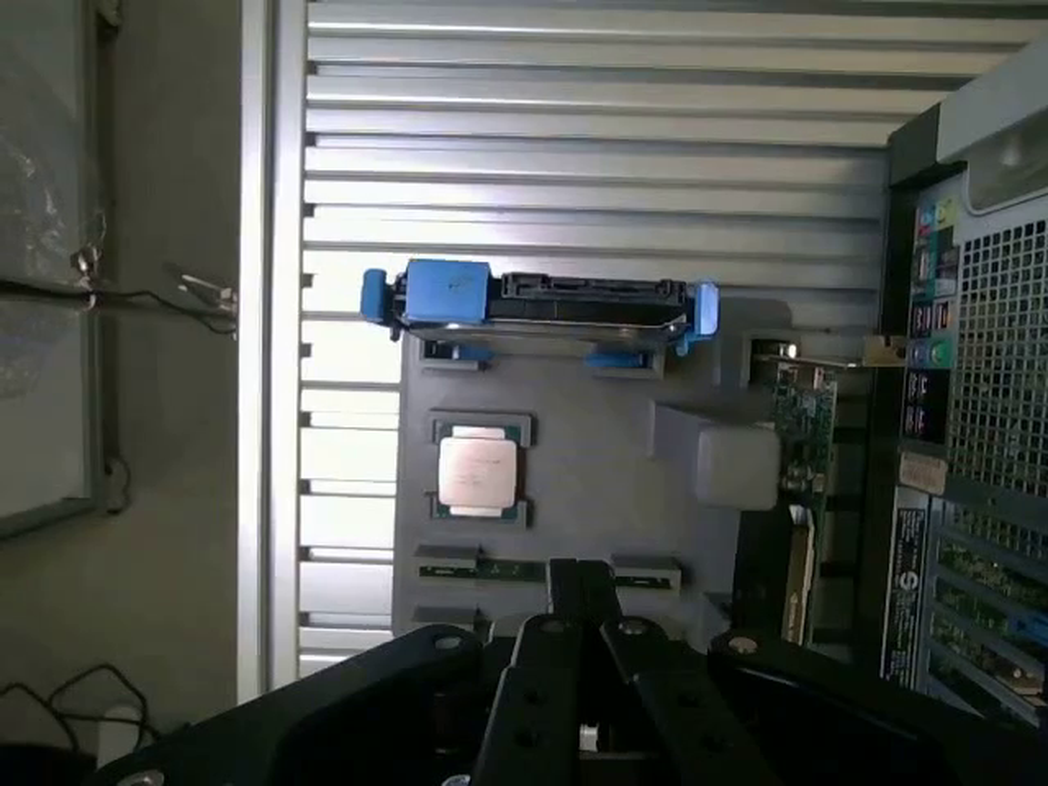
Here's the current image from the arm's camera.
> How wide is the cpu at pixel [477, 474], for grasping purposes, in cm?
Around 4.3 centimetres across.
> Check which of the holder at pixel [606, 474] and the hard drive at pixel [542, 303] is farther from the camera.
The holder is further away.
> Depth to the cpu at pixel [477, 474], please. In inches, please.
About 13.9 inches from the camera.
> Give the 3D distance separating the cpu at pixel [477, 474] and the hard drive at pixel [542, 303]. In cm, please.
That's roughly 15.9 centimetres.
